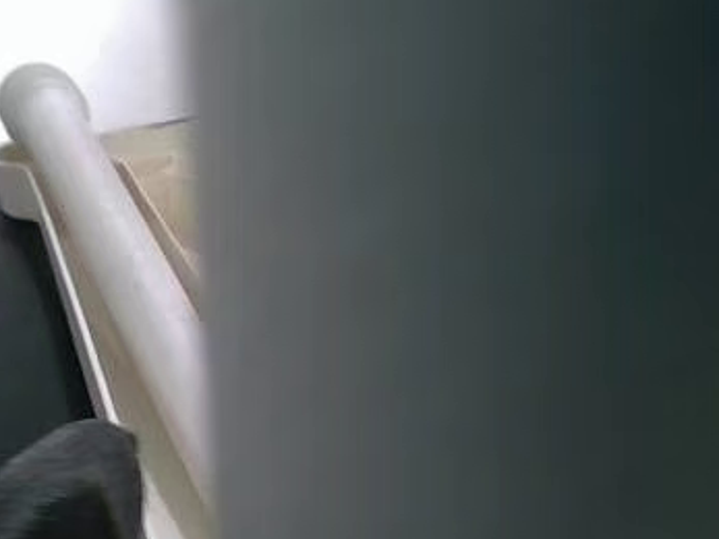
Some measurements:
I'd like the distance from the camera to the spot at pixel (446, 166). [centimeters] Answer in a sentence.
It's about 6.6 centimeters away.
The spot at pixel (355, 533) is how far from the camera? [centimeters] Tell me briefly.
Looks like 7.9 centimeters.
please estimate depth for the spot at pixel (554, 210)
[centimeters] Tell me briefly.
About 6.3 centimeters from the camera.
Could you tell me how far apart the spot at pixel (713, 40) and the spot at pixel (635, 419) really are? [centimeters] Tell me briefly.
Around 3.7 centimeters.
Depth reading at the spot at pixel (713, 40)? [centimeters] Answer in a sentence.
It's about 8.1 centimeters away.
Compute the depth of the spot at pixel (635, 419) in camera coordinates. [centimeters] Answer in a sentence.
I'd estimate 6.4 centimeters.
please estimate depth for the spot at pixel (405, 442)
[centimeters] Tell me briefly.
About 7.3 centimeters.
